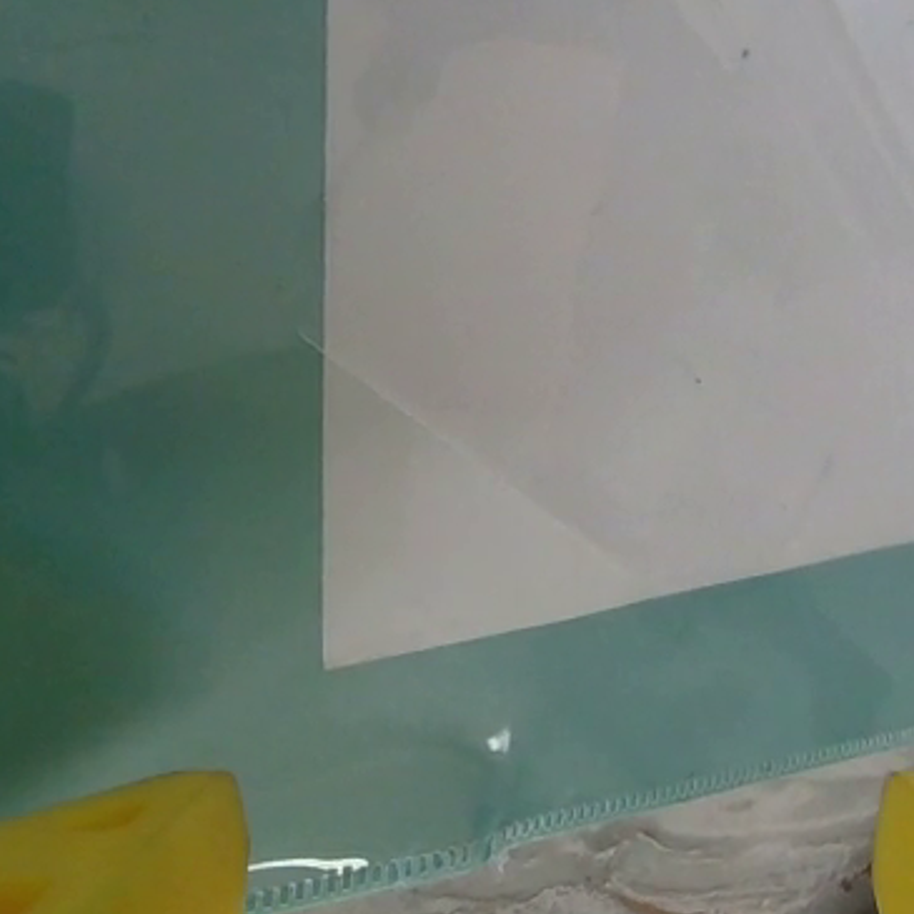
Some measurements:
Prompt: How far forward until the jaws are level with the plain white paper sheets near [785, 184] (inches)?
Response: Approx. 3.0 in

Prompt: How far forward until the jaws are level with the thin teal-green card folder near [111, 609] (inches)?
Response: Approx. 0.7 in

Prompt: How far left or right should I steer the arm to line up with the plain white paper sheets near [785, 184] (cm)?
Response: Right by 3.3 cm

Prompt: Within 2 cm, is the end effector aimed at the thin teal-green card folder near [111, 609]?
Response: No

